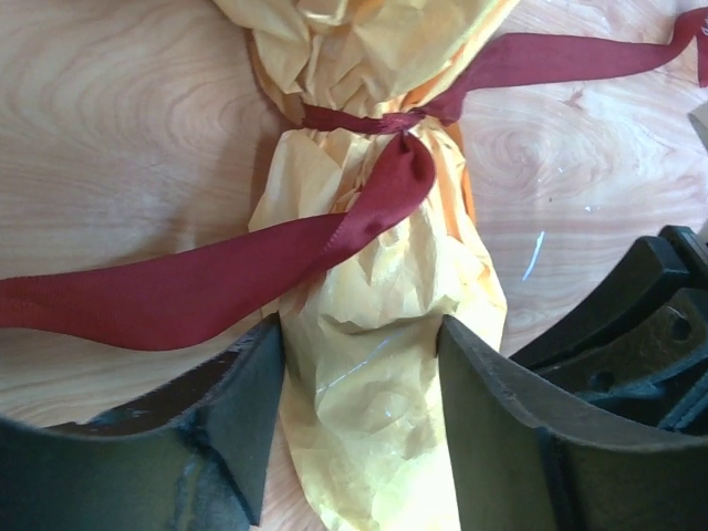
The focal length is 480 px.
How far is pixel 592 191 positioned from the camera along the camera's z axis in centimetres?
31.4

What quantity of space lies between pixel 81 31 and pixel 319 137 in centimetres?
6.6

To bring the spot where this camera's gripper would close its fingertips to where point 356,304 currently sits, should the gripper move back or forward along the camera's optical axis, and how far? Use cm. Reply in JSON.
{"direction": "back", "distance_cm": 2.3}

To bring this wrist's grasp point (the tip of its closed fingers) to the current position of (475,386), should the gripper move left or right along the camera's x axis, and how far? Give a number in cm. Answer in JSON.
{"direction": "right", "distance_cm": 2.3}

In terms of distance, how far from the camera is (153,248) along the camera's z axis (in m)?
0.14

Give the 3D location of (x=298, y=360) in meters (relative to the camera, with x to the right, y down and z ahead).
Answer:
(-0.016, 0.027, 0.137)

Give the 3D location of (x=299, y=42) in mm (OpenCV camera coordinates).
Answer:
(-16, -63, 136)

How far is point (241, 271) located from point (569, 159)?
23.9 cm

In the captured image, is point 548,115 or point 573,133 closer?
point 548,115

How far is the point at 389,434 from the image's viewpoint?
0.14m

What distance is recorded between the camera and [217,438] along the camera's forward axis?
0.08 metres

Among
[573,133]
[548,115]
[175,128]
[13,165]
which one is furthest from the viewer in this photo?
[573,133]

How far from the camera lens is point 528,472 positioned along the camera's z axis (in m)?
0.07

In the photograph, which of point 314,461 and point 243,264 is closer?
point 243,264

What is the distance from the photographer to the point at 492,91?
0.760 ft

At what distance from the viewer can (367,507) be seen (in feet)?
0.48

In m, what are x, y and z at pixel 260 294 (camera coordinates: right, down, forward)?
(-0.024, 0.008, 0.126)

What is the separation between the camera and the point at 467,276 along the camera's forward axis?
0.14m

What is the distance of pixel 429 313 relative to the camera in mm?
133

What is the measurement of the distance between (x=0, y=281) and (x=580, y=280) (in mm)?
309

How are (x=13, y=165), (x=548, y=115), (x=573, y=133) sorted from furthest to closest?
1. (x=573, y=133)
2. (x=548, y=115)
3. (x=13, y=165)

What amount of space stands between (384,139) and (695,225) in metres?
0.48

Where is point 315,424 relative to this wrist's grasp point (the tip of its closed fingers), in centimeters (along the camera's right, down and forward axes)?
(-1.3, 2.7, -1.0)

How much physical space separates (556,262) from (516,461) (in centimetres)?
24.1

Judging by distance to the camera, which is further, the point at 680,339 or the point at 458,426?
the point at 680,339

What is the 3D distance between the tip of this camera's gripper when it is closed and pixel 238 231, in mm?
50

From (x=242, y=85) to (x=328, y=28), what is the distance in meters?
0.04
